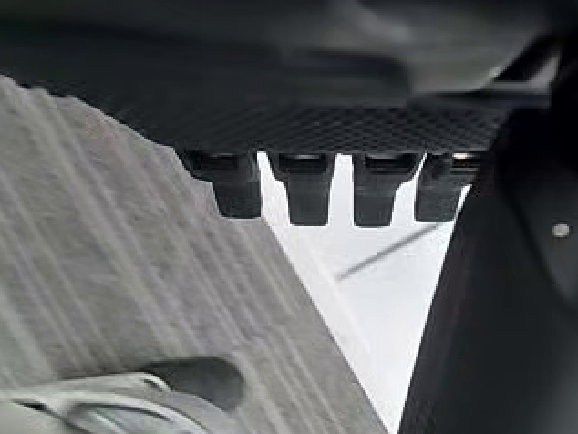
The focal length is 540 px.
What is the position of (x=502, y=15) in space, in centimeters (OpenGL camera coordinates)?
(1.9, 1.8, -4.9)

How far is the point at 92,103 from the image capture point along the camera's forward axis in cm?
7.2

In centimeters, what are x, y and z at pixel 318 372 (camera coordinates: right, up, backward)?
(3.3, -18.1, -61.9)

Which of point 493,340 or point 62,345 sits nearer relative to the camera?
point 493,340

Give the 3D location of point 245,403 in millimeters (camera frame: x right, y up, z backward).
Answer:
(-49, -207, -593)

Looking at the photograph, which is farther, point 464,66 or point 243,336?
point 243,336

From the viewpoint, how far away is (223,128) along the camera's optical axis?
0.252 feet

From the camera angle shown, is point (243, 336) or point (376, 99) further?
point (243, 336)

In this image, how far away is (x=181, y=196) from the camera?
0.628m

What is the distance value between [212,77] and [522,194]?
33 mm

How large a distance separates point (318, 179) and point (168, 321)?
0.511 meters

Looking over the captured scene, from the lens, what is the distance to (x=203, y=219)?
62.7 centimetres

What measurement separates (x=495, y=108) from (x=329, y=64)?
0.022m

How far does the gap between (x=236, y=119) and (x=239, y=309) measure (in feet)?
1.819

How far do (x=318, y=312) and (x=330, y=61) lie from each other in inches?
23.44

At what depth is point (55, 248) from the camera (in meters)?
0.587

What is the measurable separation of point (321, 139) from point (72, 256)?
0.560m

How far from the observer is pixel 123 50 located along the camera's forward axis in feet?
0.189

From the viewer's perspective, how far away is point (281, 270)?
0.635m

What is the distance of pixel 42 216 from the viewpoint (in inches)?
23.38

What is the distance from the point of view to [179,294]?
23.69 inches
